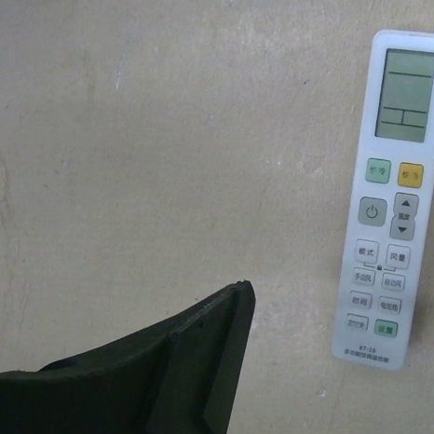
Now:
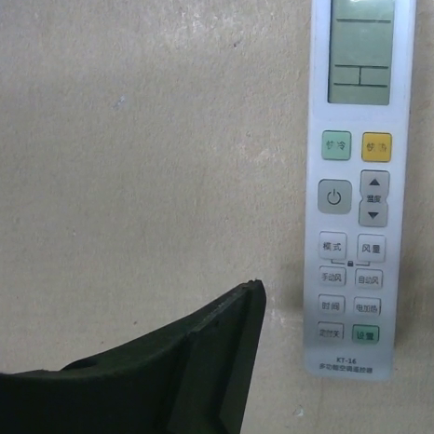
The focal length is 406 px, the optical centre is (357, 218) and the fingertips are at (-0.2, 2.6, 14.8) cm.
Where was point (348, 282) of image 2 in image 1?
[376, 283]
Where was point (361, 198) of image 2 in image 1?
[394, 215]
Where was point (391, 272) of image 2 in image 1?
[412, 278]
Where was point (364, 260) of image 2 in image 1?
[391, 266]
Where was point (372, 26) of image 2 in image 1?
[415, 79]
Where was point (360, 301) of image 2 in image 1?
[384, 300]
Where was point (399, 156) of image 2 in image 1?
[428, 184]
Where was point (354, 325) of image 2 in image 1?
[377, 319]
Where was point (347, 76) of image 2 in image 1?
[392, 117]
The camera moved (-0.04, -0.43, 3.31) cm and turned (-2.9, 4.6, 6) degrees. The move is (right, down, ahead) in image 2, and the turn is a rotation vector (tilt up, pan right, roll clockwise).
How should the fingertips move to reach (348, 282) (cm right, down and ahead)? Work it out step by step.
Match in image 1: (376, 283)
Lens distortion: small
Without the rotation = (376, 283) rotated by (2.9, -4.6, -6) degrees = (349, 261)
Shift in y = 261 - 282 = -21 px
Pixels from centre = 261 - 218 = 43 px
Depth = (focal length * move down - pixels from centre * move ahead) / shift = (406 * (-0.43) - 43 * 3.31) / (-21) = (-174.58 - 142.33) / (-21) = -316.91 / (-21) = 15.1 cm
Right of the camera = (x - centre x) * depth / focal length = (348 - 357) * 15.1 / 406 = -0.3 cm
Down from the camera = (y - centre y) * depth / focal length = (282 - 218) * 15.1 / 406 = 2.4 cm
From the fingertips = (right, down, depth) - fingertips = (-0.3, 2.4, 15.1) - (-0.2, 2.6, 14.8) = (-0.1, -0.2, 0.3) cm
Is that point where the fingertips would close? yes
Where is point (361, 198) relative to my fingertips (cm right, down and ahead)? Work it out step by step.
Match in image 1: (394, 215)
Lens distortion: small
Without the rotation = (394, 215) rotated by (2.9, -4.6, -6) degrees = (360, 192)
Shift in y = 192 - 198 = -6 px, too small to triangulate
Depth: about 14.4 cm
Right of the camera = (x - centre x) * depth / focal length = (361 - 357) * 14.4 / 406 = 0.1 cm
Down from the camera = (y - centre y) * depth / focal length = (198 - 218) * 14.4 / 406 = -0.7 cm
From the fingertips = (right, down, depth) - fingertips = (0.1, -0.7, 14.4) - (-0.2, 2.6, 14.8) = (0.3, -3.3, -0.4) cm
Is that point where the fingertips would close? no
